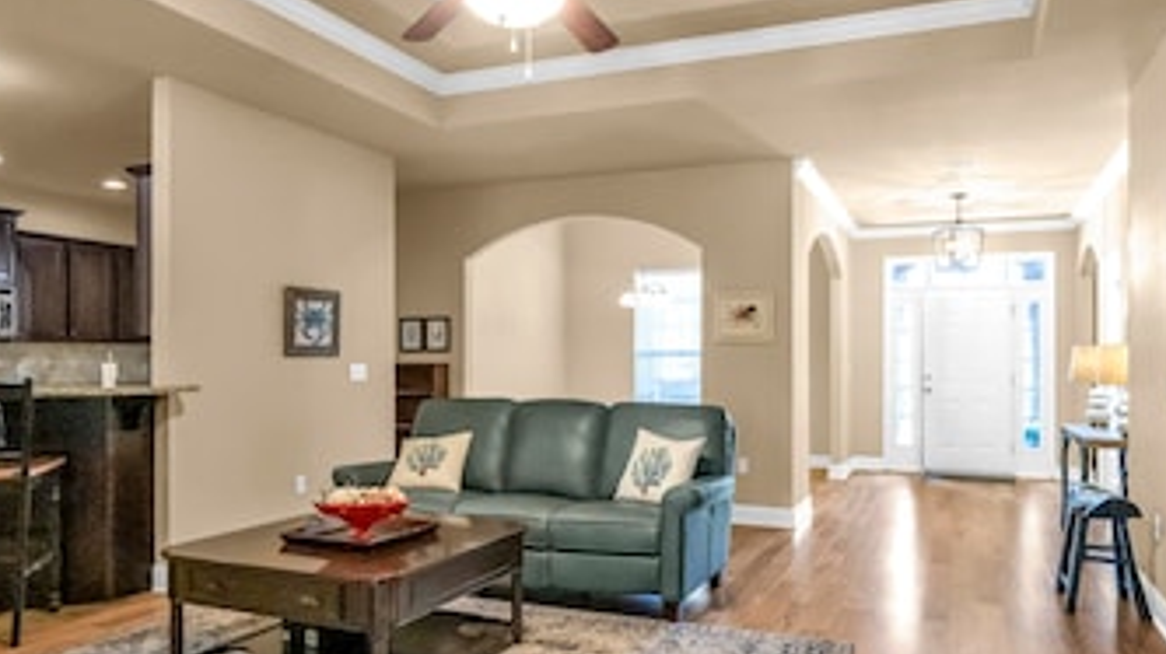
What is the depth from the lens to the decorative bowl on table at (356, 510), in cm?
318.9
